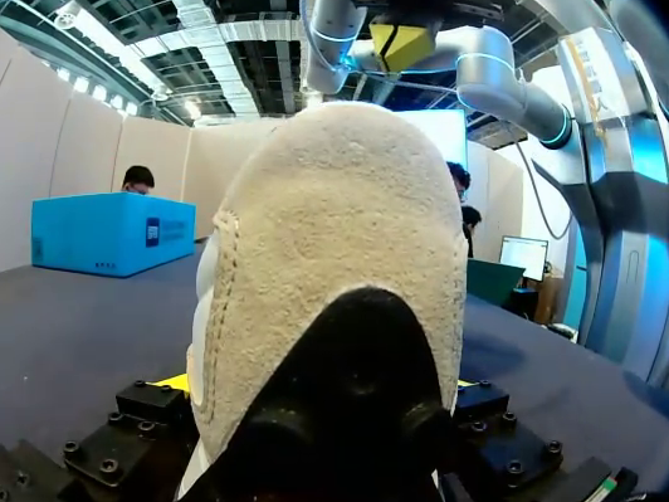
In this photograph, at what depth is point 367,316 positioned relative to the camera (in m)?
0.051

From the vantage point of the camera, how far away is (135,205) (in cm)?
35.2

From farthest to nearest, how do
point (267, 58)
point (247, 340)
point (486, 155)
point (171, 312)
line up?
point (267, 58)
point (486, 155)
point (171, 312)
point (247, 340)

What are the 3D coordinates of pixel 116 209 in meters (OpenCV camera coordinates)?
(-0.346, -0.074, 0.317)

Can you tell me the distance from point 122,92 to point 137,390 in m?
6.568

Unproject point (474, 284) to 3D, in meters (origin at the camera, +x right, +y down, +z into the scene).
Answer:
(0.510, 0.114, 0.865)

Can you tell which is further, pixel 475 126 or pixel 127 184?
pixel 475 126

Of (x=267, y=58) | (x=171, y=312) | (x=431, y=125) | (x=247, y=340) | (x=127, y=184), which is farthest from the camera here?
(x=267, y=58)

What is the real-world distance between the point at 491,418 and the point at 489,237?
269.5 cm

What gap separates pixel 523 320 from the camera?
0.332 meters

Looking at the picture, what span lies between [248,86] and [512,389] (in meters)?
5.616

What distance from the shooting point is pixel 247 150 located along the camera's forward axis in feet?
7.832

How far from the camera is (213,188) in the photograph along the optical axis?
2.411 m

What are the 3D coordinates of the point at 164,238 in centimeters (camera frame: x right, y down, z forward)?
(-35.8, -3.2, 48.0)

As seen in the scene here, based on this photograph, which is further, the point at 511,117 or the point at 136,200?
the point at 511,117

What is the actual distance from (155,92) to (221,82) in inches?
64.43

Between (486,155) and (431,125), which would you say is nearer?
(431,125)

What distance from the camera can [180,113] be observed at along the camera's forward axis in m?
4.686

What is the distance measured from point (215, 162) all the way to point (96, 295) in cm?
252.9

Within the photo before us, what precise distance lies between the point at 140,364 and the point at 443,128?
1.994 meters

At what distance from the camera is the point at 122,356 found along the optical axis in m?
0.134

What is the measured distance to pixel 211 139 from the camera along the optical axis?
2.396 m

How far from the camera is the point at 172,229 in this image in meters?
0.527
